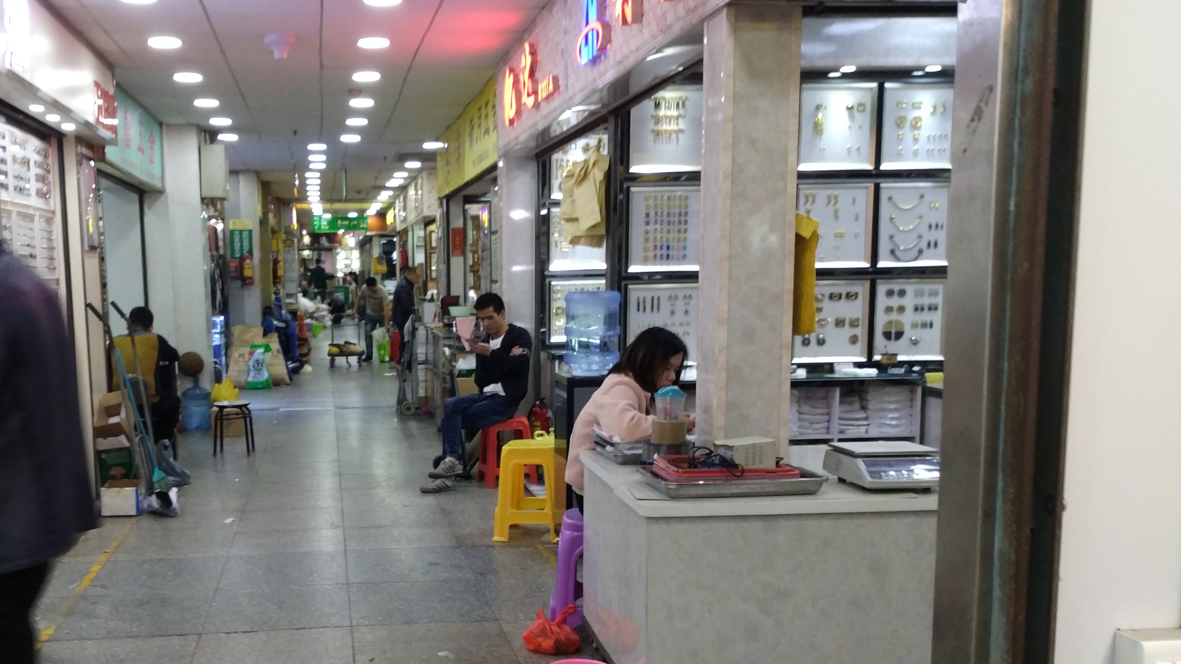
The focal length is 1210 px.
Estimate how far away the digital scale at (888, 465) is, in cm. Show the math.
Opposite edges: (823, 465), (939, 465)
True size: about 34.2 cm
Apparent size = 939 - 823 = 116 px
Depth = focal length * true size / apparent size = 1210 * 34.2 / 116 = 356.7 cm
